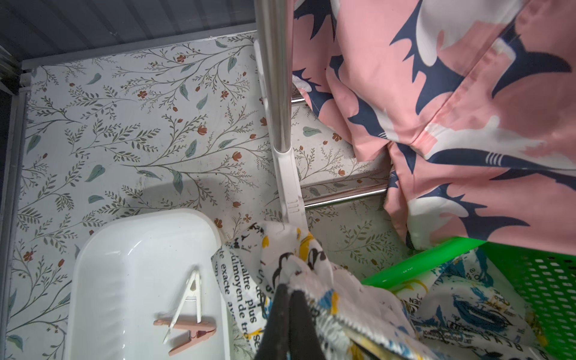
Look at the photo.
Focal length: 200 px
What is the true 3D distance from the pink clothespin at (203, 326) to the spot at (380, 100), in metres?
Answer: Somewhere around 0.326 metres.
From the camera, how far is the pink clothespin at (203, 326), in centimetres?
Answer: 25.5 centimetres.
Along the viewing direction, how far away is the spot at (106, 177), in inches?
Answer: About 12.4 inches.
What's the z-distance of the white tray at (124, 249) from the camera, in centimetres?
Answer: Estimated at 27.8 centimetres.
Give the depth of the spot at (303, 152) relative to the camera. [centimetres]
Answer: About 33.2 centimetres from the camera.
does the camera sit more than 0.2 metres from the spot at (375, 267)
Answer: yes
